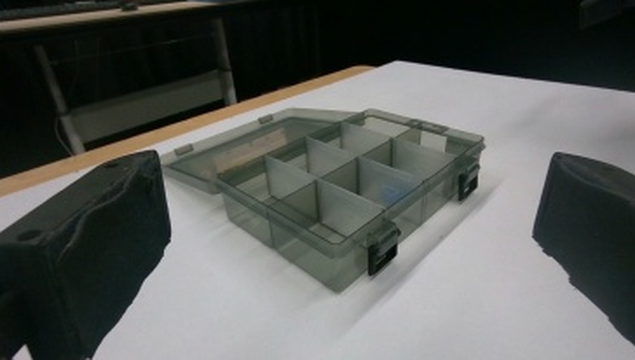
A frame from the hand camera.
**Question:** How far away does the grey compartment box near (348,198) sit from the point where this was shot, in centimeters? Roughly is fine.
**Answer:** About 27 cm.

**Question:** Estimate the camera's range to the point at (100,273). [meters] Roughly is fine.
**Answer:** That's 0.07 m.

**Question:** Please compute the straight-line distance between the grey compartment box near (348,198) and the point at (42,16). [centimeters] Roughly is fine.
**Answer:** 129 cm

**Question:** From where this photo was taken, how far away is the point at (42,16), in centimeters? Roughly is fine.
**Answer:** 112 cm from the camera.

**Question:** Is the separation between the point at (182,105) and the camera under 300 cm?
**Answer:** Yes

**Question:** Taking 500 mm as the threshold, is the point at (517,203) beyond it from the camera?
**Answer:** No

